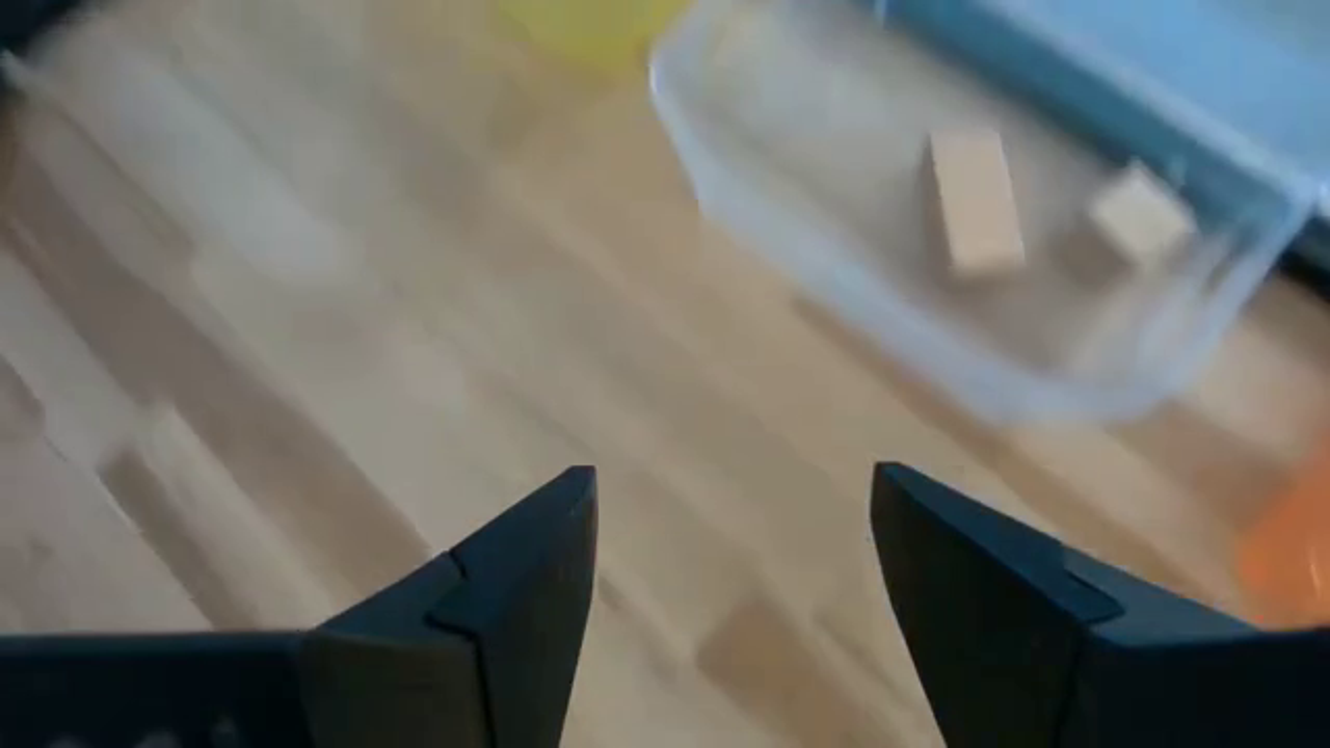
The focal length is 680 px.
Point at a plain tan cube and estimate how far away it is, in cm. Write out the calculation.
Location: (971, 177)
Edges: (959, 129), (989, 278)
Size in the image = sqrt((989 - 959)**2 + (278 - 129)**2) = 152 px
Actual size ~ 6.5 cm
Distance = focal length * actual size / size in the image = 680 * 6.5 / 152 = 29.1 cm
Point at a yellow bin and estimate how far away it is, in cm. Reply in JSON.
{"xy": [597, 32], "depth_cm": 33.5}
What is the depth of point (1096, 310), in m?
0.282
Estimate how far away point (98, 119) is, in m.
0.351
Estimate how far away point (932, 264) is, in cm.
29.4
